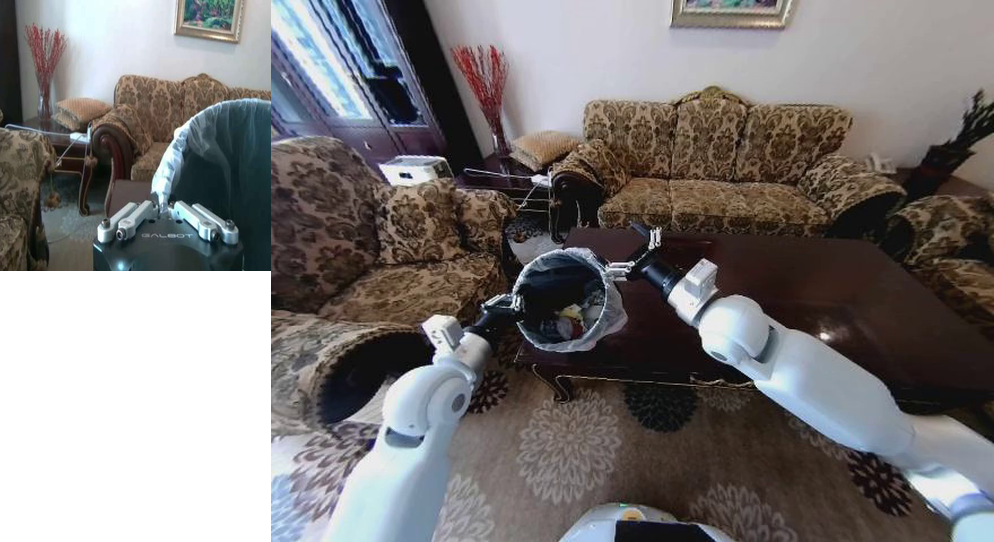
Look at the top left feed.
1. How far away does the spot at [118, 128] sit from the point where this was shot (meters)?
About 1.50 meters.
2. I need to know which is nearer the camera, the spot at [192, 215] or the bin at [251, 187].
The spot at [192, 215].
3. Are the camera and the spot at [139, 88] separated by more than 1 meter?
Yes.
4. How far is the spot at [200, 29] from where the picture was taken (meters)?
About 2.21 meters.
